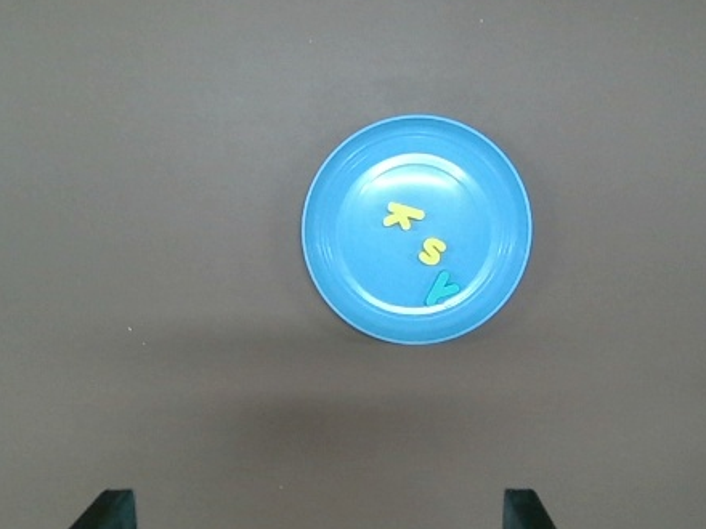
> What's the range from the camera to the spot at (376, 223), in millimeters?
551 mm.
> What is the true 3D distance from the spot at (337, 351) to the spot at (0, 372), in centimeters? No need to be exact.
31 cm.
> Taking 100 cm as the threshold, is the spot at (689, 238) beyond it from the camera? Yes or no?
No.
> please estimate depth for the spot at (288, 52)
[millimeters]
544 mm.
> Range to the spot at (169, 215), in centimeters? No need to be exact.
56 cm.
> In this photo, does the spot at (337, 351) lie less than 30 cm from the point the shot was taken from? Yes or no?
No.
